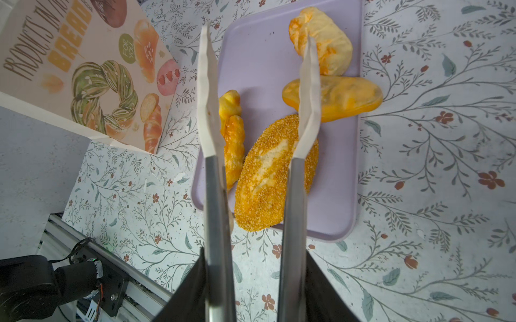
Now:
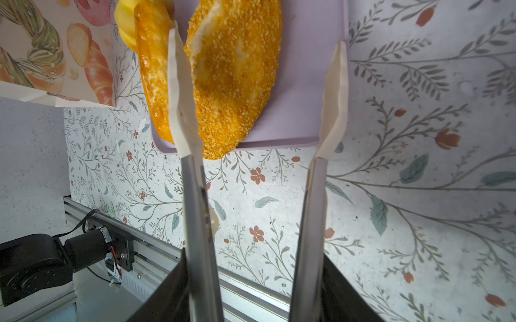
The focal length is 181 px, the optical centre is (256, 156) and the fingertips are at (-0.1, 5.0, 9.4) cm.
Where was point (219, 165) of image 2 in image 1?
[246, 233]
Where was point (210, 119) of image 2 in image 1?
[264, 207]
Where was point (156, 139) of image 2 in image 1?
[193, 195]
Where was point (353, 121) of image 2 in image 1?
[354, 232]
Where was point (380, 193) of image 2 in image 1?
[369, 288]
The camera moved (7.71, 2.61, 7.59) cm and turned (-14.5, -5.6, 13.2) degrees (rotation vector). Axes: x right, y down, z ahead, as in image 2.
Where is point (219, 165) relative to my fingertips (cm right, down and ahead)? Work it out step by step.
In image 1: (246, 233)
Lens distortion: small
Without the rotation = (246, 233) rotated by (14.5, 5.6, -13.2) degrees = (275, 182)
Shift in x = 275 - 219 = 56 px
Pixels from centre = 275 - 256 = 19 px
Depth = (focal length * move right - pixels from centre * move ahead) / shift = (181 * 7.71 - 19 * 7.59) / 56 = (1395.51 - 144.21) / 56 = 1251.3 / 56 = 22.3 cm
Right of the camera = (x - centre x) * depth / focal length = (219 - 256) * 22.3 / 181 = -4.6 cm
Down from the camera = (y - centre y) * depth / focal length = (165 - 156) * 22.3 / 181 = 1.1 cm
Offset = (right, down, depth) - fingertips = (-4.6, 1.1, 22.3) - (-0.1, 5.0, 9.4) = (-4.5, -3.9, 12.9) cm
Would the fingertips close on that exact spot? no
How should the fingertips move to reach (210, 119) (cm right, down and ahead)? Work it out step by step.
In image 1: (264, 207)
Lens distortion: small
Without the rotation = (264, 207) rotated by (14.5, 5.6, -13.2) degrees = (287, 155)
Shift in x = 287 - 210 = 77 px
Pixels from centre = 287 - 256 = 31 px
Depth = (focal length * move right - pixels from centre * move ahead) / shift = (181 * 7.71 - 31 * 7.59) / 77 = (1395.51 - 235.29) / 77 = 1160.22 / 77 = 15.1 cm
Right of the camera: about -3.9 cm
Down from the camera: about -2.9 cm
Offset = (right, down, depth) - fingertips = (-3.9, -2.9, 15.1) - (-0.1, 5.0, 9.4) = (-3.8, -7.9, 5.7) cm
Would the fingertips close on that exact spot? no
